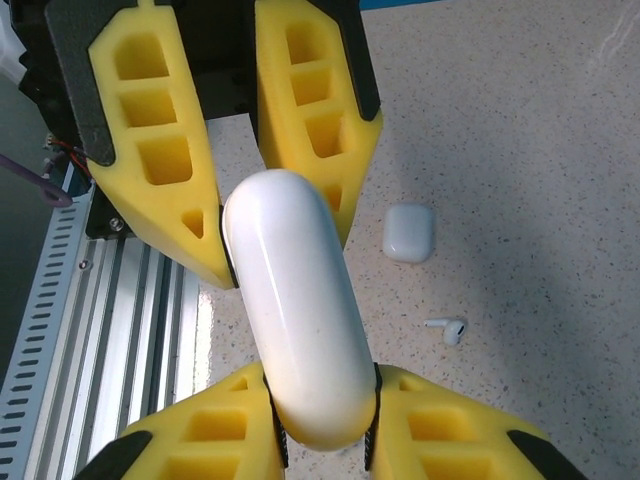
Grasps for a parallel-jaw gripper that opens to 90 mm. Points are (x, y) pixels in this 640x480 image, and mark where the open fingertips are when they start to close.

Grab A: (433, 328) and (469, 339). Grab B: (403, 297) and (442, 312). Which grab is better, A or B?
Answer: A

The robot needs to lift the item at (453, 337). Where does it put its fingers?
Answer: [[431, 324], [472, 341]]

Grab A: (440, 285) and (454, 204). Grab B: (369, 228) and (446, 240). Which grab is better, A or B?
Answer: B

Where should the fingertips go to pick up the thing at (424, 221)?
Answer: [[372, 233], [442, 239]]

